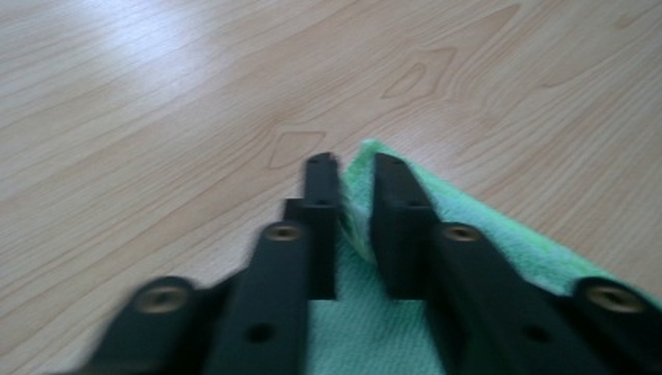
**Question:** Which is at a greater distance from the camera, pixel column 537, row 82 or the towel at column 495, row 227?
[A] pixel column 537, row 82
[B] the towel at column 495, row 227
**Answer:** [A]

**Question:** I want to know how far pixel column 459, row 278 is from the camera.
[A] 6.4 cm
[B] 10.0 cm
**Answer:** [A]

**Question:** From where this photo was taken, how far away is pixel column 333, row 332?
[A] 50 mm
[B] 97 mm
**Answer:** [B]

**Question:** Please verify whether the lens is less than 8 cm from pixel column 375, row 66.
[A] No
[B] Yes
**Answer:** [A]

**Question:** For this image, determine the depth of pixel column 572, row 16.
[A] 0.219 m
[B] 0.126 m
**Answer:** [A]

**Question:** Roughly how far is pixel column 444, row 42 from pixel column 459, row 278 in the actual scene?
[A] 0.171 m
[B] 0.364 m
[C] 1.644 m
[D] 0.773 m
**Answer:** [A]

